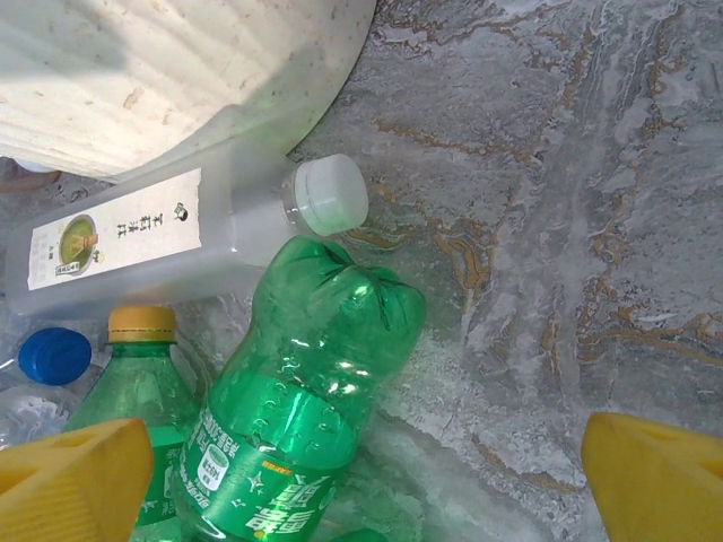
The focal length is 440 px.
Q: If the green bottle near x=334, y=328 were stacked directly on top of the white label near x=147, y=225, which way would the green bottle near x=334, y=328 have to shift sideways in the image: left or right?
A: Left.
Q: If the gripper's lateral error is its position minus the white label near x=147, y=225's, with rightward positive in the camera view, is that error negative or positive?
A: Positive.
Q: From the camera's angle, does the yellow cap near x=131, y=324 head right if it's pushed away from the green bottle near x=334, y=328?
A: No.
